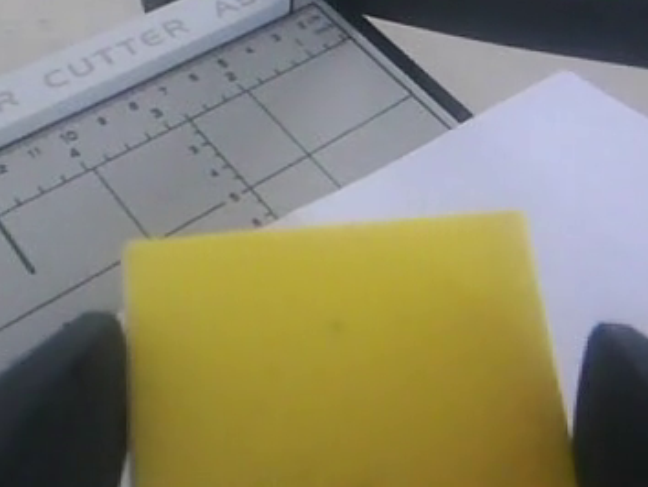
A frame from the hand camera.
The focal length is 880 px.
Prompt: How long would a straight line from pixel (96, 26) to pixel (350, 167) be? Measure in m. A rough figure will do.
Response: Roughly 0.13 m

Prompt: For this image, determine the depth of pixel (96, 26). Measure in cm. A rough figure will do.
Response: Roughly 33 cm

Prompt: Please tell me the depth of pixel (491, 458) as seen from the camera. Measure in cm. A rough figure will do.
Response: Roughly 12 cm

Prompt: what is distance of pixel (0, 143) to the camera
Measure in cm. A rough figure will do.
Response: Roughly 24 cm

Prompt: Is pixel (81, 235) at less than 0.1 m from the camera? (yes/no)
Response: No

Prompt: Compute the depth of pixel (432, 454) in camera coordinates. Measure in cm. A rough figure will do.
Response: Roughly 12 cm

